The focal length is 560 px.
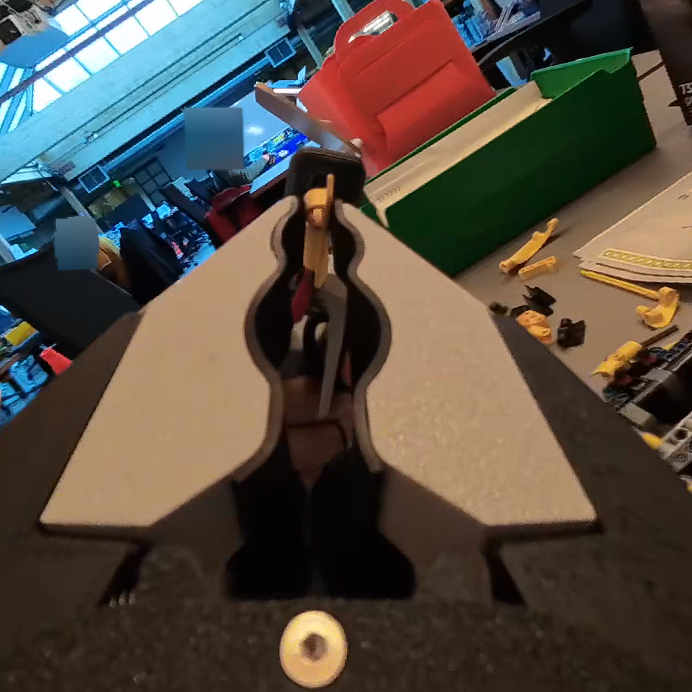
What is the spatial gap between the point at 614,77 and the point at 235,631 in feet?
1.95

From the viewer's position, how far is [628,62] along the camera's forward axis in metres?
0.50

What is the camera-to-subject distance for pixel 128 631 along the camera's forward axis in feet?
0.18

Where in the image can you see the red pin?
(302,295)

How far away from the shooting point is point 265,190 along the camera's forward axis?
3.11 meters

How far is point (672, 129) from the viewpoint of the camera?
0.56m

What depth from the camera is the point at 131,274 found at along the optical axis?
4.30 metres

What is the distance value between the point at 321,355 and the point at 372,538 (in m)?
0.09

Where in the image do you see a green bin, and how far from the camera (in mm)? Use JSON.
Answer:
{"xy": [515, 176], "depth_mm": 531}

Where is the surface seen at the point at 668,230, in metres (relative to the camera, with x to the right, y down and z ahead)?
(0.236, -0.089, 0.409)

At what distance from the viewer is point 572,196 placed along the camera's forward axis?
55.3 centimetres

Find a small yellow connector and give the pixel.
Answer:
(316, 234)

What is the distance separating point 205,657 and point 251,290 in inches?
2.37

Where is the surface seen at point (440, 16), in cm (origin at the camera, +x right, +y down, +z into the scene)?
(18.3, -64.2, 99.8)

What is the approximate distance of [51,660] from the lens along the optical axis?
0.173 feet

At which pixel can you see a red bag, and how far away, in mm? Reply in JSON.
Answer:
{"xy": [400, 68], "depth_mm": 1004}

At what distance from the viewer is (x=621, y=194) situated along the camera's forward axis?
506mm
